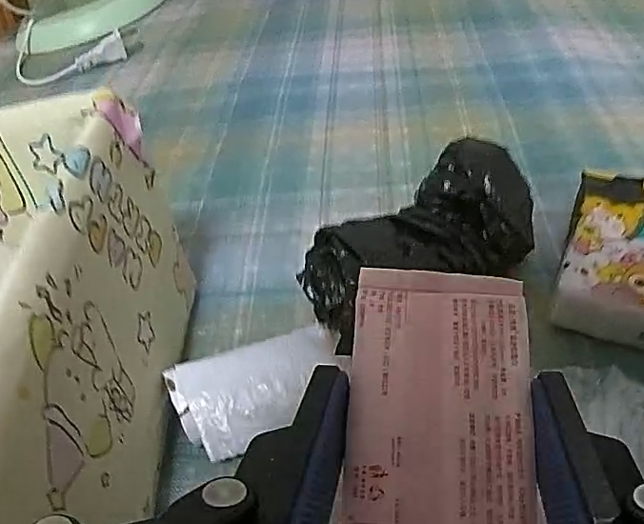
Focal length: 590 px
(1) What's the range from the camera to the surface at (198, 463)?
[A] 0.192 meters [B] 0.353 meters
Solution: A
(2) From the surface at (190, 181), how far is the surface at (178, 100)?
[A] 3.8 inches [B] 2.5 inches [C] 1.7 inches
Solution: A
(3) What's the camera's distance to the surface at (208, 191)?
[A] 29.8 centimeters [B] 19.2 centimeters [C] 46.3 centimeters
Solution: A
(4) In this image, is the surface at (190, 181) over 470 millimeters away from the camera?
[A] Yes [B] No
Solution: B
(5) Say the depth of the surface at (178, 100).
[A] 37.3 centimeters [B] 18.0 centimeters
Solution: A
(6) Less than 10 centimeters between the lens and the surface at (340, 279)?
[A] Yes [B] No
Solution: B
